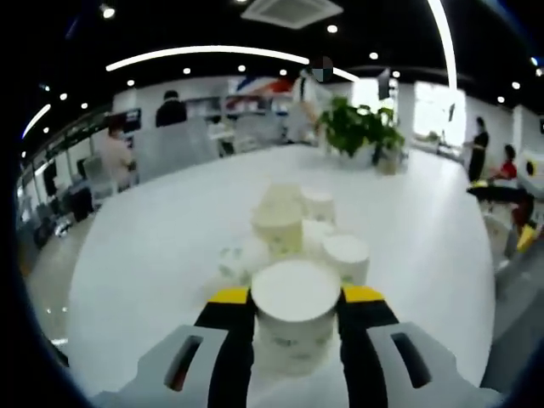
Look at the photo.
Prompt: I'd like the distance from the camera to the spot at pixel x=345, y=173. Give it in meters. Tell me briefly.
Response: About 0.658 m from the camera.

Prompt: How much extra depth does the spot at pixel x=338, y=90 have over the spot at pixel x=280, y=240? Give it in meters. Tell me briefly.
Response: Roughly 4.880 m farther from the camera.

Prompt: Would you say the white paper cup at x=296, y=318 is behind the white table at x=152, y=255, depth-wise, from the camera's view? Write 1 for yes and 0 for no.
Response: 0

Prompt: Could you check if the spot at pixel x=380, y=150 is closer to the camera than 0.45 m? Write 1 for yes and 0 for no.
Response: 0

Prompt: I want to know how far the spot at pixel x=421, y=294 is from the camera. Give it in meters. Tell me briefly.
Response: 0.191 m from the camera.

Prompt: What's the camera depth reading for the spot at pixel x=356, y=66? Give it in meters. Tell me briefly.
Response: Approximately 3.702 m.

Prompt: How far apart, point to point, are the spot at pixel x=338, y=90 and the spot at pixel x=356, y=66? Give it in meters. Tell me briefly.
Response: ~1.411 m

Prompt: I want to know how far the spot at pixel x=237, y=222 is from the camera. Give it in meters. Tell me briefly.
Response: 0.374 m from the camera.

